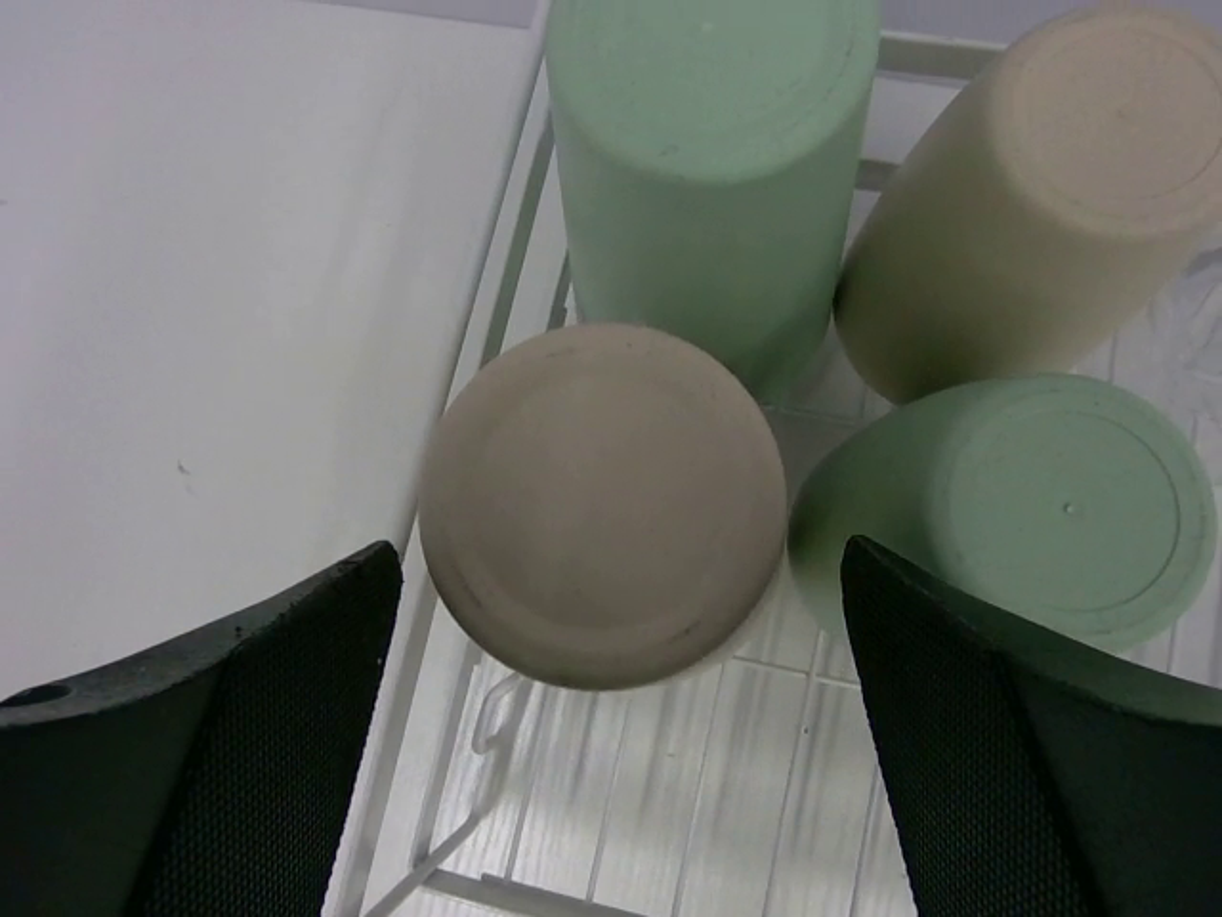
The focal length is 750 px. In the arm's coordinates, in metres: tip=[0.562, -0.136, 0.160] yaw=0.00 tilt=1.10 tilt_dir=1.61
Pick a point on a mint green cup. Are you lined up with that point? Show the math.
Mint green cup: at (1051, 495)
Where the gripper would land if it went straight down: (613, 555)
Error right in the image ≈ 0.082 m
Error up in the image ≈ 0.010 m
Image right, in the arm's axes = (cos(yaw), sin(yaw)) = (cos(0.00), sin(0.00)) = (1.000, 0.000)
Image up, in the arm's axes = (-sin(yaw), cos(yaw)) = (0.000, 1.000)
Move = error right × image right + error up × image up = 0.082 × (1.000, 0.000) + 0.010 × (0.000, 1.000) = (0.082, 0.010) m
New position = tip + move = (0.562, -0.136) + (0.082, 0.010) = (0.644, -0.126) m
Length of the move = √(0.082² + 0.010²) = 0.083 m
Lined up (within 0.02 m)? 0.083 ≥ 0.02, so no
